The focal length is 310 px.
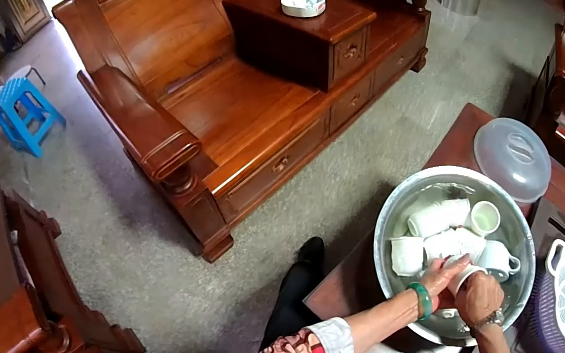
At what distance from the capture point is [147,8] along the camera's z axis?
98.4 cm

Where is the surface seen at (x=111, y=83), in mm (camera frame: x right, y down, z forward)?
(-666, -361, 1050)

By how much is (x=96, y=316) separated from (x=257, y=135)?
0.917m

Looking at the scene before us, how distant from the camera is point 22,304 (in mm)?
468

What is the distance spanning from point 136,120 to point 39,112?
151.0cm

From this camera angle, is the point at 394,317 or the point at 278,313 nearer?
the point at 394,317

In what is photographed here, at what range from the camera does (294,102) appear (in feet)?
3.578

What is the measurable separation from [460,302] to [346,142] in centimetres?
111.9

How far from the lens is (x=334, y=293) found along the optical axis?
1.802ft

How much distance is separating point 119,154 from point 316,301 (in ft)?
4.710

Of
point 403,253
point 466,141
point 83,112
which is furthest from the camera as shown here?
point 83,112

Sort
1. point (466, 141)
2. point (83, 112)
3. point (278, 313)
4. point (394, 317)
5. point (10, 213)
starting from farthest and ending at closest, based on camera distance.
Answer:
point (83, 112) → point (10, 213) → point (466, 141) → point (278, 313) → point (394, 317)

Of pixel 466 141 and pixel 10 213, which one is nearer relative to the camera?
pixel 466 141

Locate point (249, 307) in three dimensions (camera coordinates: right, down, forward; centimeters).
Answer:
(-11.3, 48.5, 107.8)

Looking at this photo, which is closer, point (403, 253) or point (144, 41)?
point (403, 253)

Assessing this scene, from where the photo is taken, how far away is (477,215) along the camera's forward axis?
54.2cm

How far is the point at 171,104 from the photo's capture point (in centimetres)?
120.0

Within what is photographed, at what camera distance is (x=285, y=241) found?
1194 millimetres

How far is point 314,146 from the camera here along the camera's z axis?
1.236m

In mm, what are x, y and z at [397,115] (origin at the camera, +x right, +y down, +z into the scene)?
(595, -300, 1507)

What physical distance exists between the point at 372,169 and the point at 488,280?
990mm

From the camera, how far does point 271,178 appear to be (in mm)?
1159

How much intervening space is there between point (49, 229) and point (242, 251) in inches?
35.59
